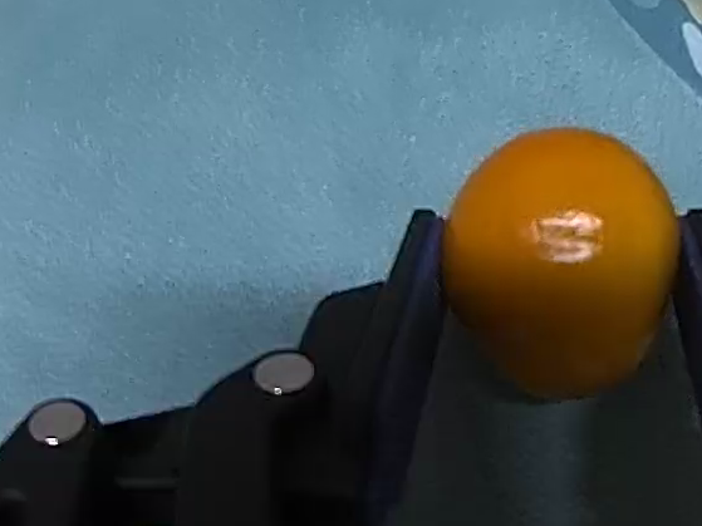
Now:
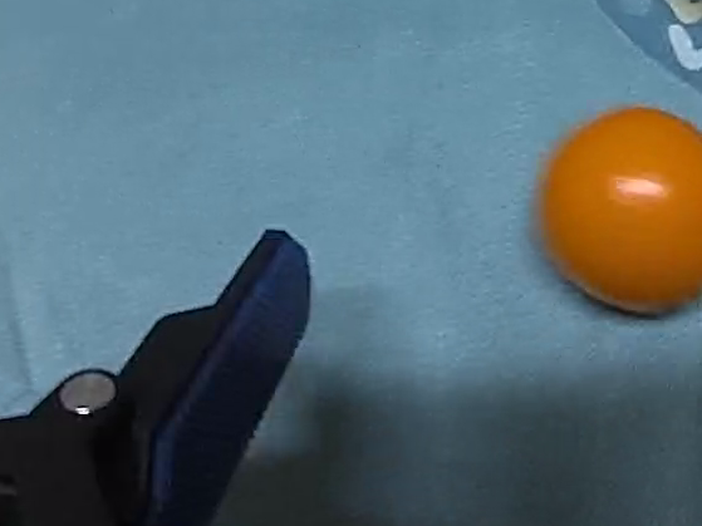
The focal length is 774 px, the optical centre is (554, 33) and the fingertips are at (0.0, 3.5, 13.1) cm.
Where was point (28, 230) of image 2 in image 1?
out of view
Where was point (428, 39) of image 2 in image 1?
[406, 30]
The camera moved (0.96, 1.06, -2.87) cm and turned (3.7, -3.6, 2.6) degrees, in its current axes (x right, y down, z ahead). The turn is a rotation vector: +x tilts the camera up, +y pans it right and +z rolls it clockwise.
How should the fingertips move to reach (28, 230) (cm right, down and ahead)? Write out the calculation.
In image 1: out of view, so can't triangulate
Depth ≈ 14.0 cm
Right of the camera ≈ -11.8 cm
Down from the camera ≈ 4.4 cm
From the fingertips = (right, down, depth) - fingertips = (-11.8, 4.4, 14.0) - (0.0, 3.5, 13.1) = (-11.8, 0.9, 0.9) cm
Would the fingertips close on that exact spot? no
